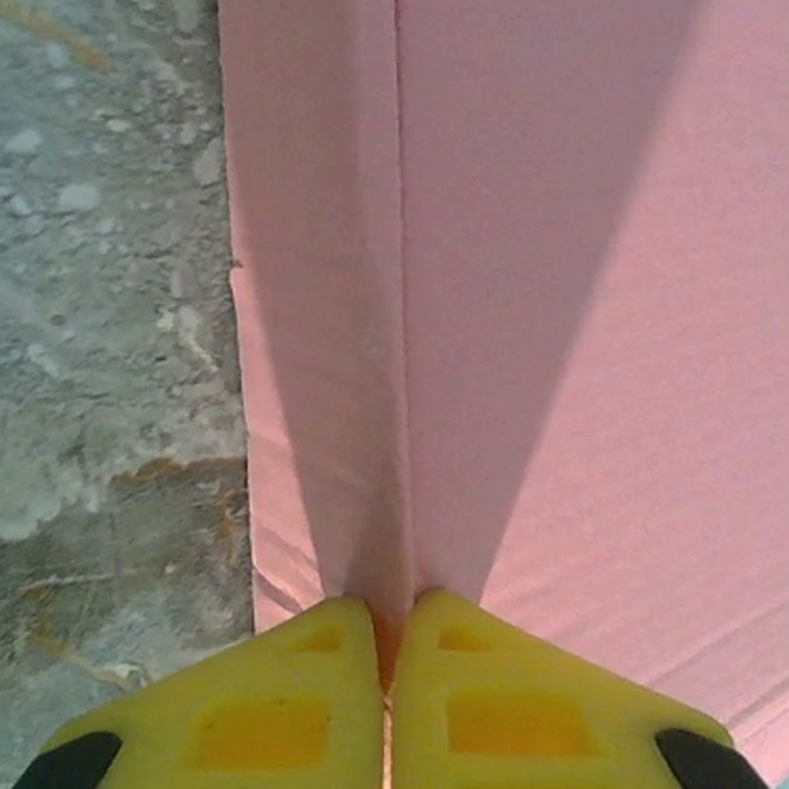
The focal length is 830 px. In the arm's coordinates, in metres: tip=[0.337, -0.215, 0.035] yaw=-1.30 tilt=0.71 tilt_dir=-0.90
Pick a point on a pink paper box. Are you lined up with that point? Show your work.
Pink paper box: pixel (632, 133)
Where the gripper would land if lowered vertically: (296, 589)
Gap right in the picture ≈ 0.037 m
Gap up in the picture ≈ 0.057 m
Picture right, in the arm's axes = (cos(yaw), sin(yaw)) = (cos(-1.30), sin(-1.30)) = (0.267, -0.964)
Picture up, in the arm's axes = (-sin(yaw), cos(yaw)) = (0.964, 0.267)
Move = gap right × picture right + gap up × picture up = 0.037 × (0.267, -0.964) + 0.057 × (0.964, 0.267) = (0.065, -0.020) m
Goal = tip + move = (0.337, -0.215) + (0.065, -0.020) = (0.402, -0.235) m
Length of the move = √(0.065² + (-0.020)²) = 0.068 m
Lined up (within 0.02 m)? 0.068 ≥ 0.02, so no
